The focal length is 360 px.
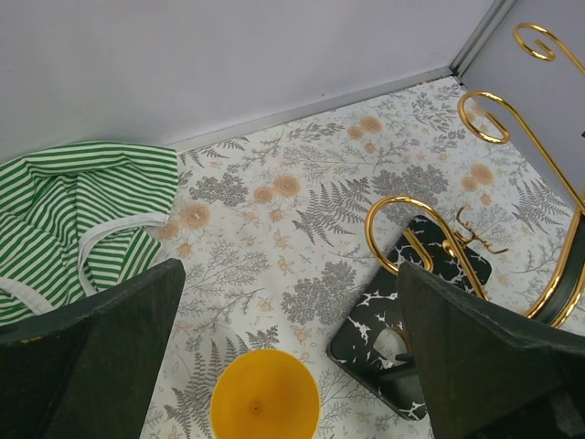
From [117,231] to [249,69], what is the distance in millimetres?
292

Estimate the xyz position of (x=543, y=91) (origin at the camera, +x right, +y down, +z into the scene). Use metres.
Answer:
(0.479, -0.257, 0.676)

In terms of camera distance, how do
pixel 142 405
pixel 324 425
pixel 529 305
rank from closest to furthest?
pixel 142 405 < pixel 324 425 < pixel 529 305

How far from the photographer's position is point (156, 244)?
0.462m

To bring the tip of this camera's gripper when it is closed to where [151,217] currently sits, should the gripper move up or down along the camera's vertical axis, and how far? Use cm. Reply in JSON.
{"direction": "up", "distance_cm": 2.8}

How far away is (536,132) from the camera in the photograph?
0.714 meters

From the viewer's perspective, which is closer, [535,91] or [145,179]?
[145,179]

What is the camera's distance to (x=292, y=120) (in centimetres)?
62.2

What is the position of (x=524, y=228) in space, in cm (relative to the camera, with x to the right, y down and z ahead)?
(39.3, 0.6, 60.3)

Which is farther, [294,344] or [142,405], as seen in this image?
[294,344]

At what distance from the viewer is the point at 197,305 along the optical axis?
1.479ft

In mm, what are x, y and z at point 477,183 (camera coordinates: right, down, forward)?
(327, -73, 631)

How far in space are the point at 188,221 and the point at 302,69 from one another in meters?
0.302

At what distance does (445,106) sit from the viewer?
70.9 centimetres

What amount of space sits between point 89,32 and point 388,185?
0.454m

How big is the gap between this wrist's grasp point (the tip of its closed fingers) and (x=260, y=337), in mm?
325

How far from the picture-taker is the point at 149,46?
1.339ft

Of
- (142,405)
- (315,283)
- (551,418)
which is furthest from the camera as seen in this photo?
(315,283)

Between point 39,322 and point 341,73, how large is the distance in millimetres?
635

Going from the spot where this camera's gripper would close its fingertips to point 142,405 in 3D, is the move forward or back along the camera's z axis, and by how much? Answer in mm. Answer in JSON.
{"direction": "back", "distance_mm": 37}

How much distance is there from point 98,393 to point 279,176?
0.489 meters

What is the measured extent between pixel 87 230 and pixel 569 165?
83.8cm

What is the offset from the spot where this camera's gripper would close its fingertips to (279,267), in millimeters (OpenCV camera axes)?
(-18, 41, 344)

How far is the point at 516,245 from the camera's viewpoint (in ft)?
1.916

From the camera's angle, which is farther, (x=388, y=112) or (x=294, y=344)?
(x=388, y=112)

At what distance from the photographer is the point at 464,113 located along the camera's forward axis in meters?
0.691

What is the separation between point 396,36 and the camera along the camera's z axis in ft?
2.016
